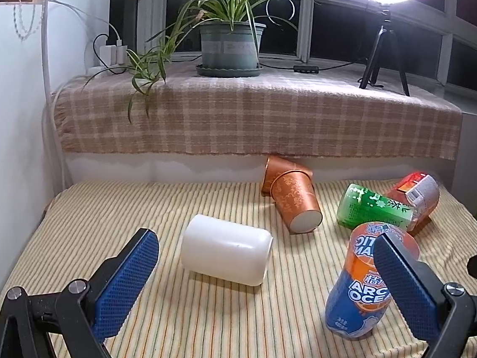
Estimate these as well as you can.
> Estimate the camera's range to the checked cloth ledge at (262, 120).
Around 46.4 centimetres.
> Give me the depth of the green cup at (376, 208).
Depth: 36.6 centimetres.
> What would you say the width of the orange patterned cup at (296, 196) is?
Maybe 6.3 centimetres.
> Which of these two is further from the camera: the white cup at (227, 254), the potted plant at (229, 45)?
Looks like the potted plant.
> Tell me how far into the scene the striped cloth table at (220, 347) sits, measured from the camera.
Somewhere near 21.1 centimetres.
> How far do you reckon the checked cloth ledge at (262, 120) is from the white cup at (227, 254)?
26.9 centimetres
